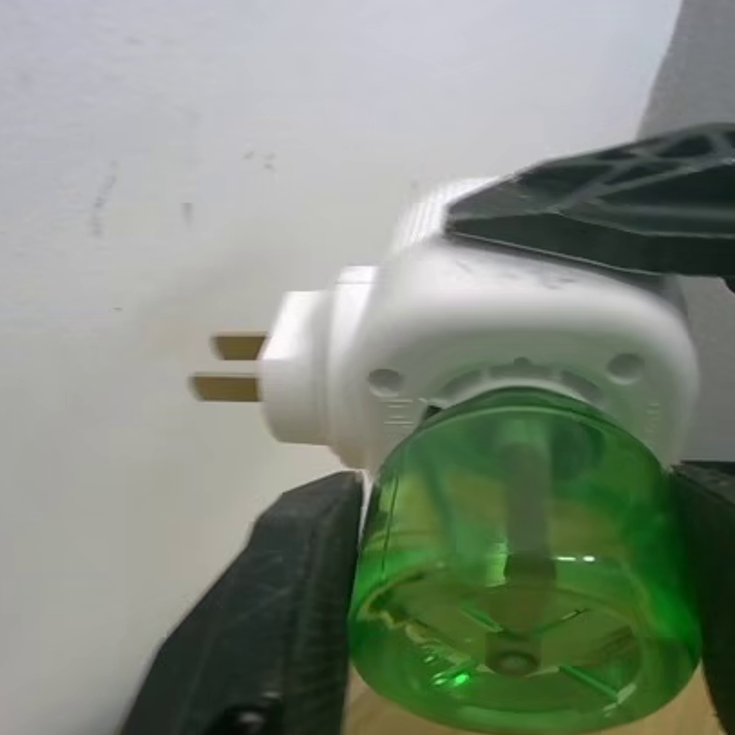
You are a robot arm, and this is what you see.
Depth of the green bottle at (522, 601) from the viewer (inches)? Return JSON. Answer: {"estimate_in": 3.2}
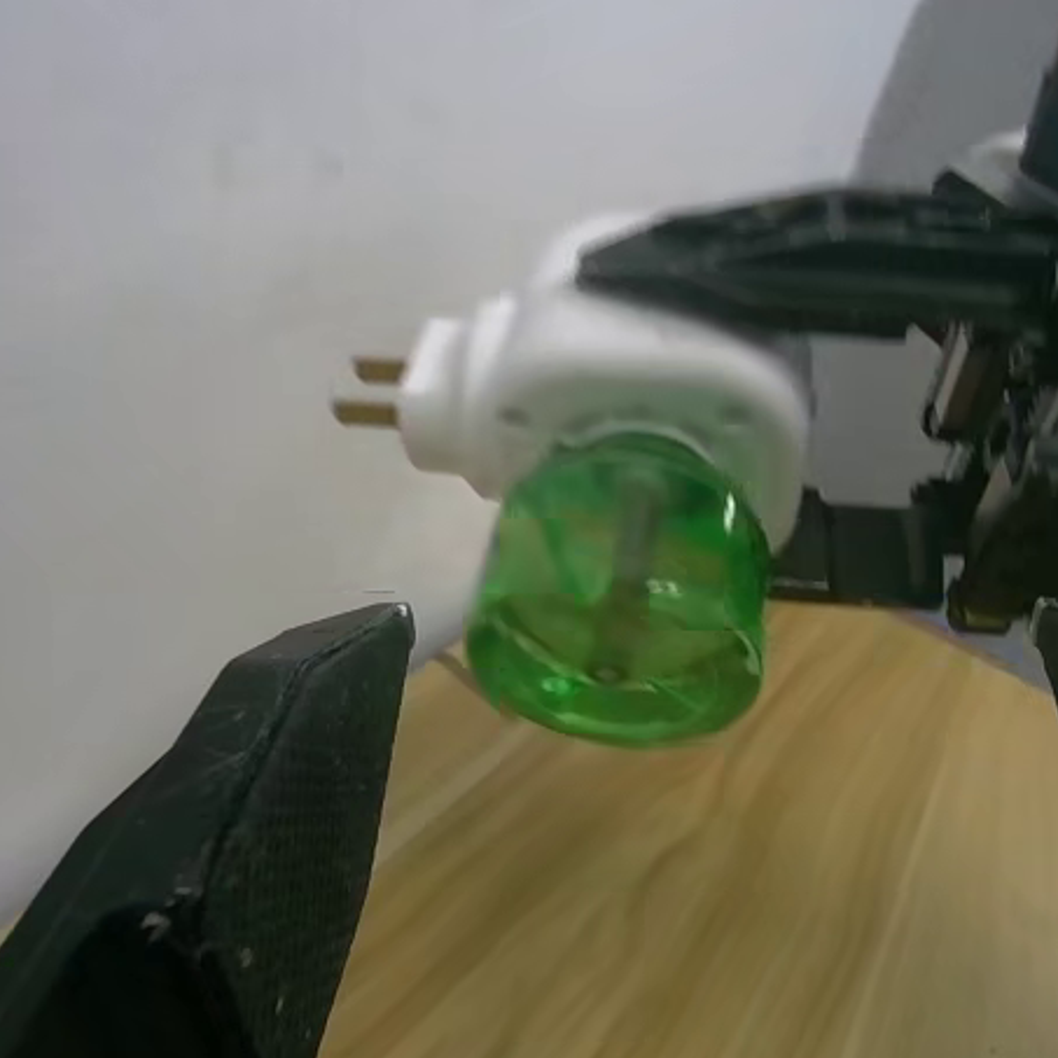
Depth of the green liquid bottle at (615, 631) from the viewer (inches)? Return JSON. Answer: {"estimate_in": 5.2}
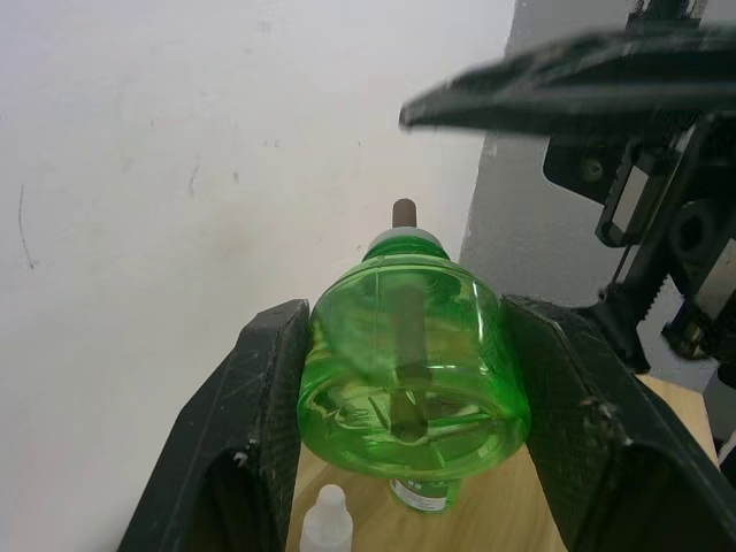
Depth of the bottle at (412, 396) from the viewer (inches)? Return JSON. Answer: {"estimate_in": 3.0}
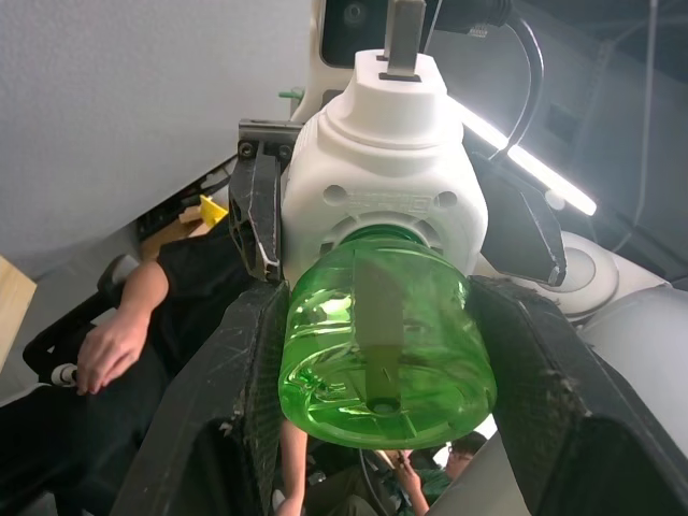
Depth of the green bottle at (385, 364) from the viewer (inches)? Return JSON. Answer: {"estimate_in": 3.1}
